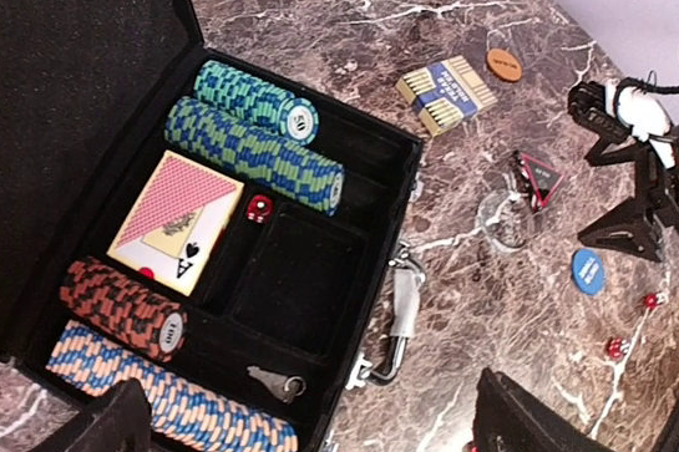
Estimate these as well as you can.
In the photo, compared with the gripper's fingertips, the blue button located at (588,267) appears higher.
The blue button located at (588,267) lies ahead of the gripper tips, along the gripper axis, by 23.3 cm.
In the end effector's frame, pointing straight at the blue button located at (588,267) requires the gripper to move down.
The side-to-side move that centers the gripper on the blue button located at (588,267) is 28.7 cm right.
